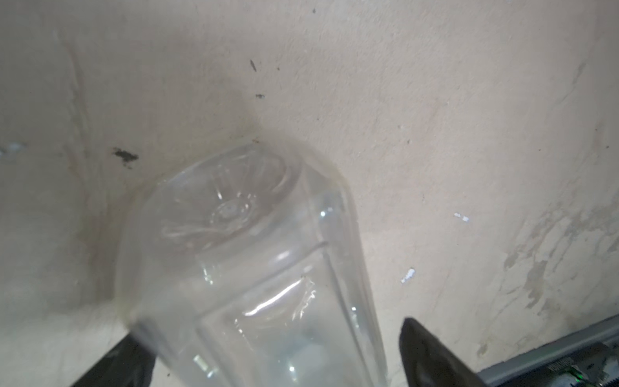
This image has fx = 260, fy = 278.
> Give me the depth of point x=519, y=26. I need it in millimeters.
approximately 156 millimeters
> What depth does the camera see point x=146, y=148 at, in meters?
approximately 0.090 meters
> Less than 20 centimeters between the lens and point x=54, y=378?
yes
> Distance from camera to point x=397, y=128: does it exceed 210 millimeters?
no
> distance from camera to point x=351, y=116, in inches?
approximately 4.9 inches
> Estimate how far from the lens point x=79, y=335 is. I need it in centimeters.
approximately 9.9 centimeters
